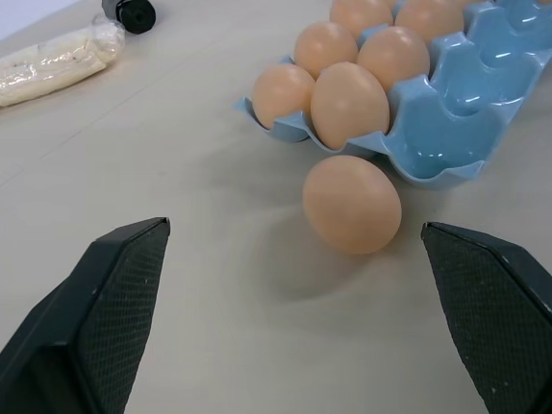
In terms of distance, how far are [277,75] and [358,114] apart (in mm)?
53

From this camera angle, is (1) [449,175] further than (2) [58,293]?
Yes

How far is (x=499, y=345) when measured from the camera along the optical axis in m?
0.07

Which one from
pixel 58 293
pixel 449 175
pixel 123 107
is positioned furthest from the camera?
pixel 123 107

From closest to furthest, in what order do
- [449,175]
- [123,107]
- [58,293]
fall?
[58,293] → [449,175] → [123,107]

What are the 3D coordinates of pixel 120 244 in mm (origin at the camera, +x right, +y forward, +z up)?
(-30, 74, -7)

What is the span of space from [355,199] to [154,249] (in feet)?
0.30

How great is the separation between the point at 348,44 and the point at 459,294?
0.18 m

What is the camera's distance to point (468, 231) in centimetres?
8.8

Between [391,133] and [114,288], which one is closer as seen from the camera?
[114,288]

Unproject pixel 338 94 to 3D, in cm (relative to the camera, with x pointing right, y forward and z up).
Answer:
(3.1, 18.8, 5.6)

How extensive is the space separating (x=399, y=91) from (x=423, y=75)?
0.056 feet

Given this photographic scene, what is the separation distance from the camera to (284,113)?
8.15 inches

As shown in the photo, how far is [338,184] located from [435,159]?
0.216ft

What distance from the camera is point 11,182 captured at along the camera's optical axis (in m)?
0.31

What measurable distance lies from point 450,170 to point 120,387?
0.451ft

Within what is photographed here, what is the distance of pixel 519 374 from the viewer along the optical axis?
66mm

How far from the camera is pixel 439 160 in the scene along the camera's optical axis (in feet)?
0.63

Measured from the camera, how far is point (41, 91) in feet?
1.33

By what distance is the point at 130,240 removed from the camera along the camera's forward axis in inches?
3.03

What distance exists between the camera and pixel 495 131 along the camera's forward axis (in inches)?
6.78

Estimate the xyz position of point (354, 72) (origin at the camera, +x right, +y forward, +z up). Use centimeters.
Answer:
(3.9, 18.9, 6.7)
